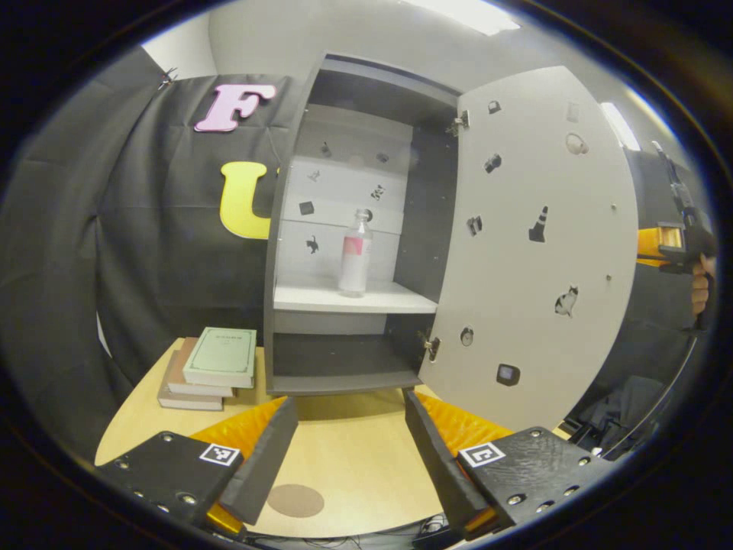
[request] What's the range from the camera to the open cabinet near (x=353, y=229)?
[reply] 20.3 in
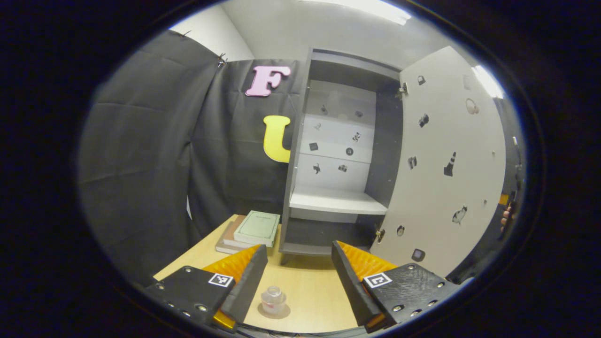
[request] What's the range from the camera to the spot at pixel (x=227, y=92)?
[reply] 33.8 in
